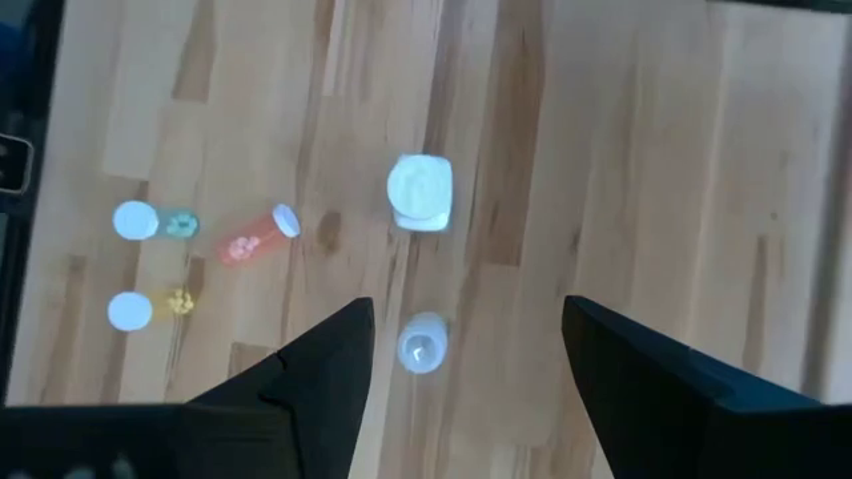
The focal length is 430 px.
Query: Whether the white cap near (131, 310) is to the gripper's right.
Result: nope
Query: In the approach direction, what's the distance between the fingertips and the pale round cap near (285, 218)?
Result: 8.4 in
Query: Going 9 in along the direction the fingers point: short of the white bottle near (424, 341) still?
Result: nope
Query: How far must the arm move sideways so the gripper is aligned with the white bottle near (424, 341)?
Result: left: 0.7 in
